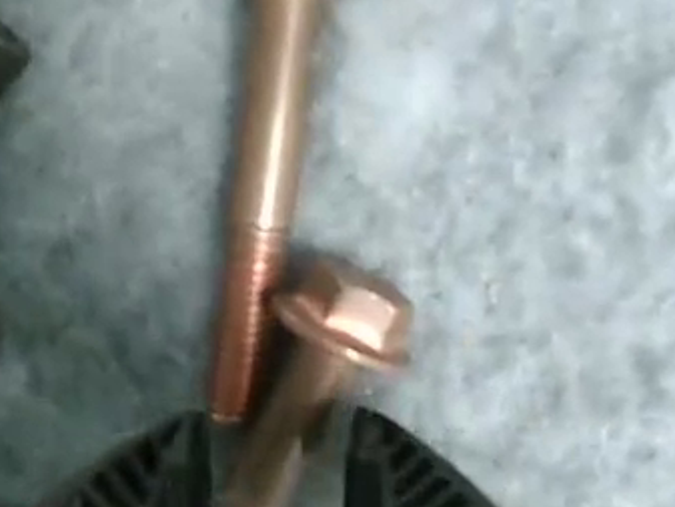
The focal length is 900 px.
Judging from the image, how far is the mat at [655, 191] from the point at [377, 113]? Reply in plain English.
Roughly 3.8 cm in a straight line.
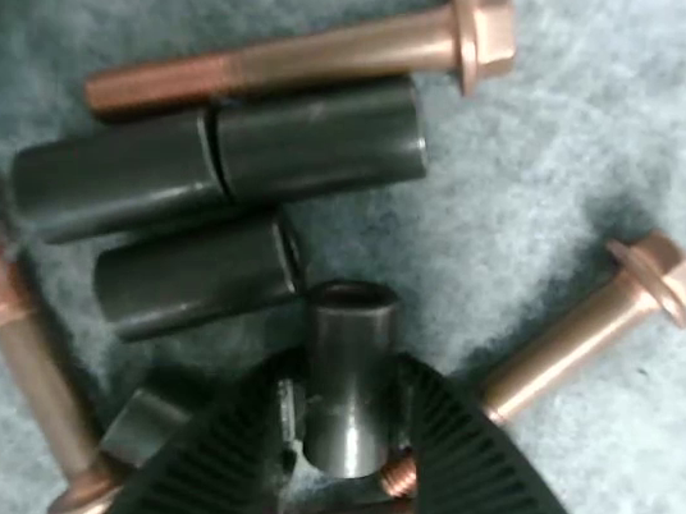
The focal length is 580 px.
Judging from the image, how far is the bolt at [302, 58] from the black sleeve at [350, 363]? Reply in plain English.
Roughly 5.2 cm in a straight line.
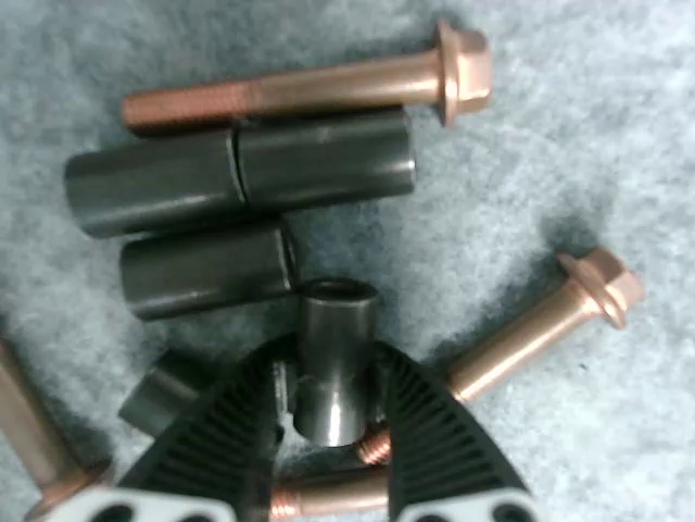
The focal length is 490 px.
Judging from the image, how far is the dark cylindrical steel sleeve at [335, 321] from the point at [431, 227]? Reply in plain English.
Roughly 3.1 cm in a straight line.
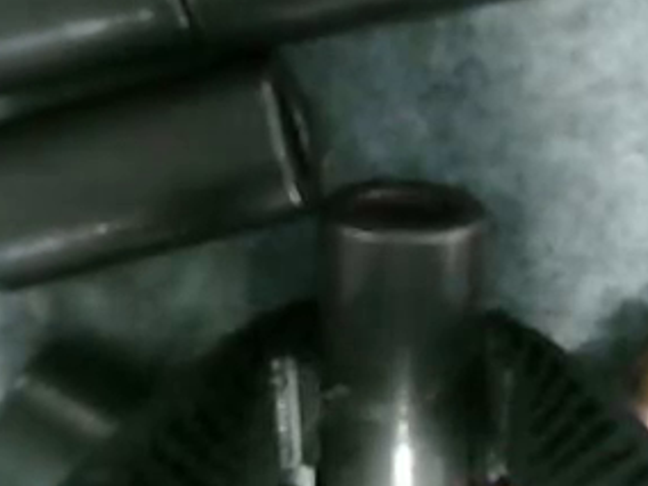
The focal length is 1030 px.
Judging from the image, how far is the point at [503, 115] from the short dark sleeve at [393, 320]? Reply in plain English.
Roughly 2.6 cm in a straight line.
